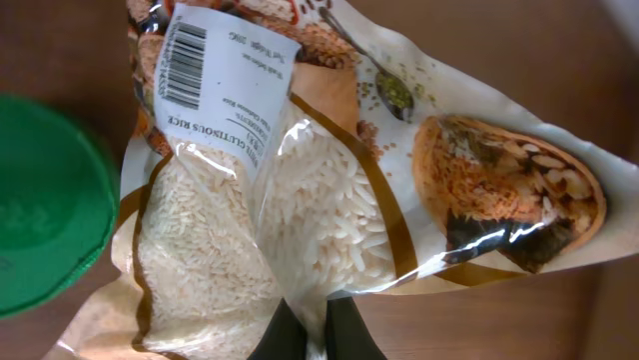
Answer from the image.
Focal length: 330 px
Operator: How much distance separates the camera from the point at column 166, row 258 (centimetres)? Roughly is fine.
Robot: 11 centimetres
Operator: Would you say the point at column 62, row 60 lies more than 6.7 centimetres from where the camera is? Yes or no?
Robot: yes
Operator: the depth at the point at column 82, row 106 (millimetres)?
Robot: 170 millimetres
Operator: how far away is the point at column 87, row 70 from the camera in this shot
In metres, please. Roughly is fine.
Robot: 0.17 metres
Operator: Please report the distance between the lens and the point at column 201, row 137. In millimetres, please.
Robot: 113 millimetres
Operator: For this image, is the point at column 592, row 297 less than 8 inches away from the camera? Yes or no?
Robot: no
